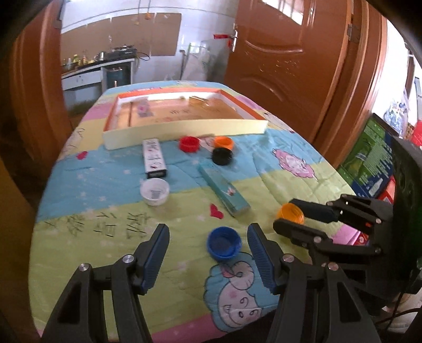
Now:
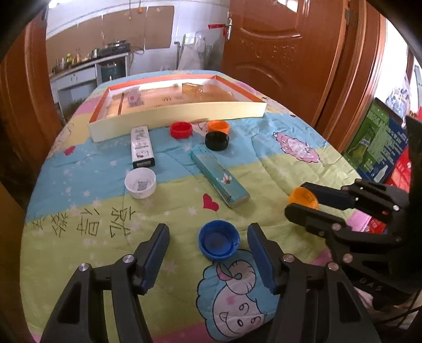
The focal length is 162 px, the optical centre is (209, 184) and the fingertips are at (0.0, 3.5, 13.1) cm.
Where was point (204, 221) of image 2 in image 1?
[211, 227]
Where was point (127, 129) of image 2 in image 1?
[138, 140]
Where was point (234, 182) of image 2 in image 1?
[237, 194]
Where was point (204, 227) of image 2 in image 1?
[211, 232]
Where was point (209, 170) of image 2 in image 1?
[215, 183]
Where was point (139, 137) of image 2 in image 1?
[151, 149]
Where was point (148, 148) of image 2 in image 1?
[161, 160]
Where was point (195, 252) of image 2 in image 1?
[203, 253]
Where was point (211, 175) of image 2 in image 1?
[217, 187]
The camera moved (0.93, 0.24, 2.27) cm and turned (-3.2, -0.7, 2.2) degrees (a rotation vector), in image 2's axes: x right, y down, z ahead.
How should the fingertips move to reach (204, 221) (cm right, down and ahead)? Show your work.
In image 1: (211, 227)
Lens distortion: small
With the camera's turn undone = (211, 227) rotated by (3.2, 0.7, -2.2) degrees = (214, 217)
Shift in x = 214 - 204 = 10 px
Pixels from centre = 214 - 209 = 5 px
Depth = (focal length * move right - pixels from centre * move ahead) / shift = (162 * 0.93 - 5 * 2.27) / 10 = (150.66 - 11.35) / 10 = 139.31 / 10 = 13.9 cm
Right of the camera = (x - centre x) * depth / focal length = (204 - 209) * 13.9 / 162 = -0.4 cm
Down from the camera = (y - centre y) * depth / focal length = (221 - 184) * 13.9 / 162 = 3.2 cm
From the fingertips = (right, down, depth) - fingertips = (-0.4, 3.2, 13.9) - (0.0, 3.5, 13.1) = (-0.4, -0.3, 0.8) cm
Would closing now pinch that exact spot? maybe
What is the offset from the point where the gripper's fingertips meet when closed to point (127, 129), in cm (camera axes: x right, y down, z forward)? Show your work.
In image 1: (138, 140)
Lens distortion: too large to triangulate
Depth by eye ≈ 19.9 cm
Right of the camera ≈ -11.7 cm
Down from the camera ≈ -7.8 cm
From the fingertips = (right, down, depth) - fingertips = (-11.7, -7.8, 19.9) - (0.0, 3.5, 13.1) = (-11.7, -11.3, 6.8) cm
Would closing now pinch that exact spot? no
